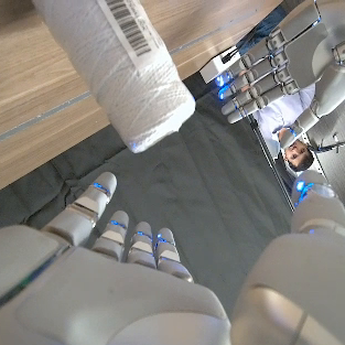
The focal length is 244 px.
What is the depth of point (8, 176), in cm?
43.9
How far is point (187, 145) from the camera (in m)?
0.861
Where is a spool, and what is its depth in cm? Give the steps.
Pixel: (116, 64)
Edge pixels: (82, 78), (157, 33)
Apparent size = √((157 − 82)² + (78 − 33)²) = 87 px
Actual size ≈ 4.6 cm
Depth = focal length × actual size ÷ apparent size = 244 × 4.6 ÷ 87 = 12.9 cm
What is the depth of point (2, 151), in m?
0.319
